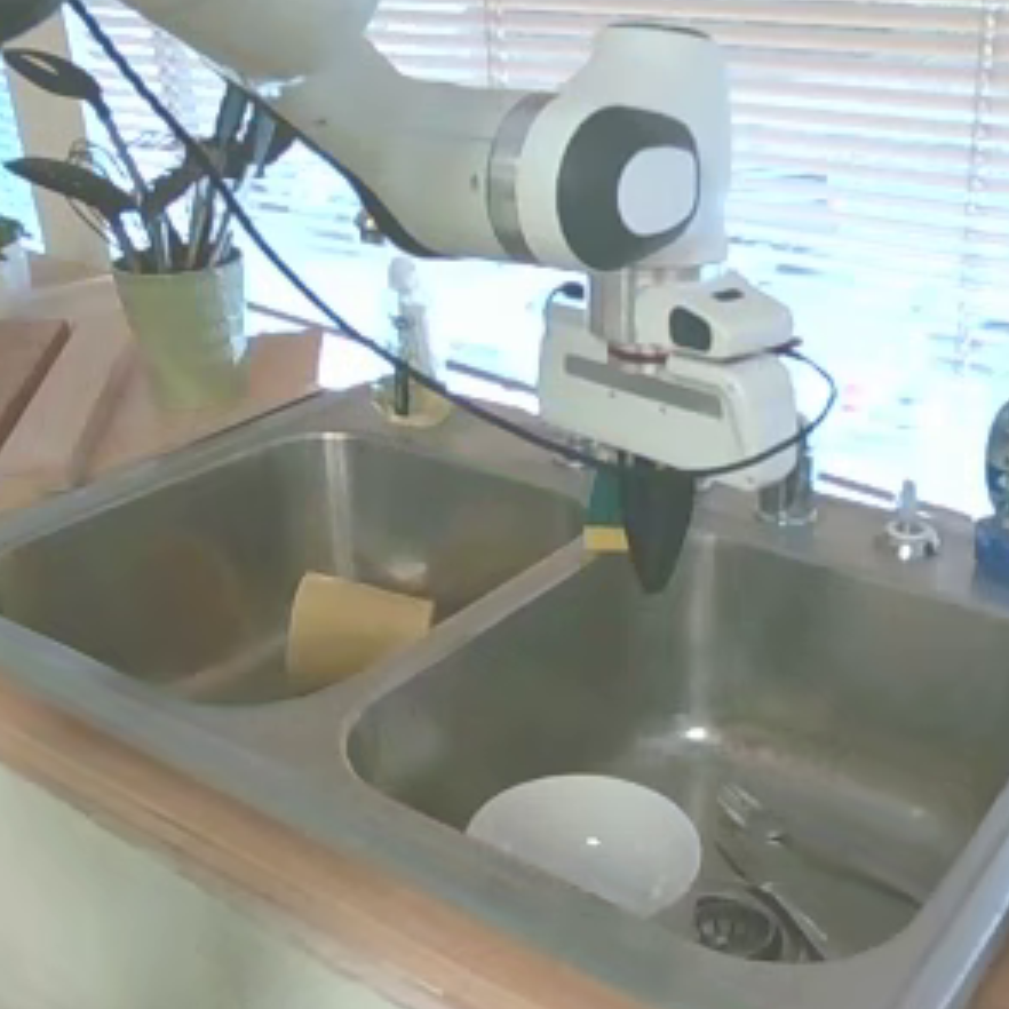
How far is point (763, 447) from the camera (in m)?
0.770
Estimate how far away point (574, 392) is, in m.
0.873
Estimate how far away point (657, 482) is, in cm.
84.5
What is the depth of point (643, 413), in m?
0.828
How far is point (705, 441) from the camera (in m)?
0.793
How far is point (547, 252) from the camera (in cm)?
69.8
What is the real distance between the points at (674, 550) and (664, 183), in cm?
26.1
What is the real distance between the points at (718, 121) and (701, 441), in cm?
18.2
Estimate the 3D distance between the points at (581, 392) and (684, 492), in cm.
9.3
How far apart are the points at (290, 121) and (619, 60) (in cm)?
17.7
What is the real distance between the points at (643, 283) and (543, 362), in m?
0.138
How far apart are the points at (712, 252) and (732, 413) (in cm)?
9.6
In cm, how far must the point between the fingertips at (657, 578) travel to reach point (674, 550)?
2.6
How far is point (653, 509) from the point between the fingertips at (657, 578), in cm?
5.6
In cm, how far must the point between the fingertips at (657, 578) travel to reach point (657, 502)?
6.2
